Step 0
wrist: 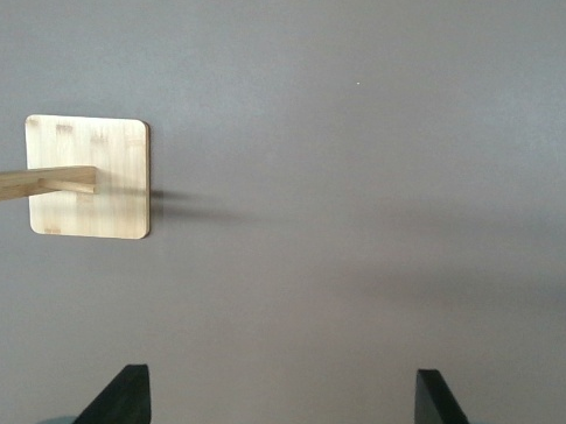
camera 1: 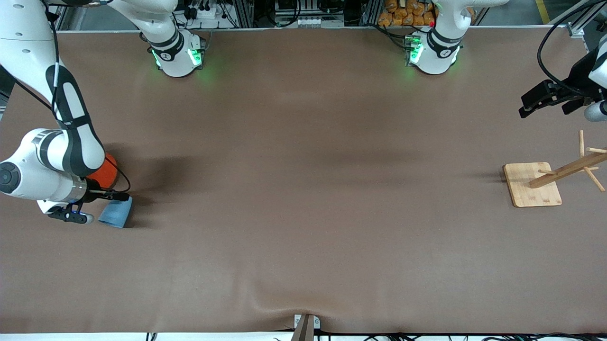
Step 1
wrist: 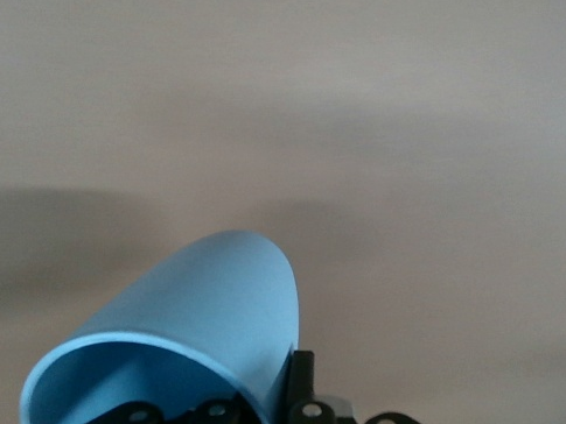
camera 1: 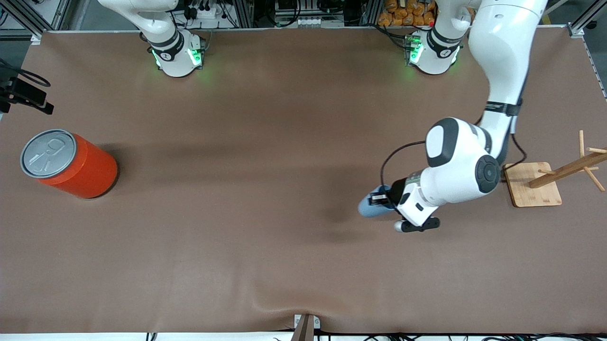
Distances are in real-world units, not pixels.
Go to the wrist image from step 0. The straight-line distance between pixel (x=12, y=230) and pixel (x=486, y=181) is 66cm.
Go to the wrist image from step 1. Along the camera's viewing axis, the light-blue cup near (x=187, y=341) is 11cm out.
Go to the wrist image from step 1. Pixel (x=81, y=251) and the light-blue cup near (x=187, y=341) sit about 21cm from each other.
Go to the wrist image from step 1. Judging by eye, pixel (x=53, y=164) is 28cm from the camera.
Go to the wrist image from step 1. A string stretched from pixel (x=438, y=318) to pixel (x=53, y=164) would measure 33cm.
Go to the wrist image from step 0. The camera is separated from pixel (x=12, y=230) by 65cm.
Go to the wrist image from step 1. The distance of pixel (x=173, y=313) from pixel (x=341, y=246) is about 24cm.
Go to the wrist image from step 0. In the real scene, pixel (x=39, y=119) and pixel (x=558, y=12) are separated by 69cm, point to point.
